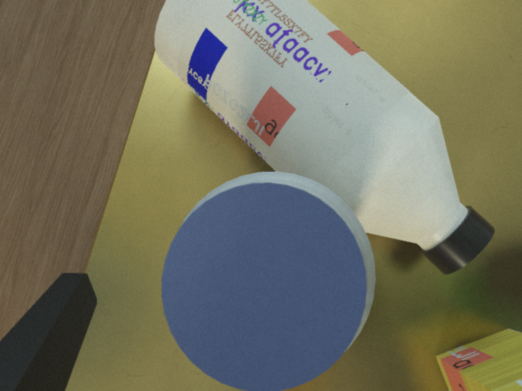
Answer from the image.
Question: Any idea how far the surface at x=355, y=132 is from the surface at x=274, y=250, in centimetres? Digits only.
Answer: 10.8

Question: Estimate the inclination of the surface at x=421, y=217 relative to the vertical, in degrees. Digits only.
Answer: 49

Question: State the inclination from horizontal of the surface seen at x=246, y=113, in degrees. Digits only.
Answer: 56

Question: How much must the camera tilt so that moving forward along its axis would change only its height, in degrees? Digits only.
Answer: 9

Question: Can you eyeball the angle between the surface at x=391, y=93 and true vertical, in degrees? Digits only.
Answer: 59

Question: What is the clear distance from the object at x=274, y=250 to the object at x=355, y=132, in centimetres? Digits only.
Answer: 0.5

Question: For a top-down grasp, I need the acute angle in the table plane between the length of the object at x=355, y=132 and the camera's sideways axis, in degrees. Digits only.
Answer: 45

